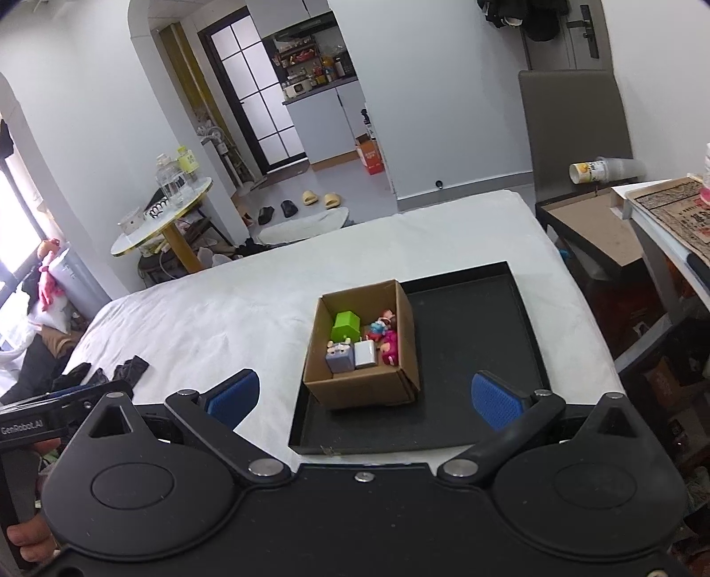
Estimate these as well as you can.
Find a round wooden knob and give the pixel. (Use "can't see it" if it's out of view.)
can't see it
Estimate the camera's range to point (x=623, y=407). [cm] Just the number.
6.7
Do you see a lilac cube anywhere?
yes
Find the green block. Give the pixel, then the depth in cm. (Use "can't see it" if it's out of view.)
(x=347, y=325), 56.8 centimeters
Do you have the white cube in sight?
yes
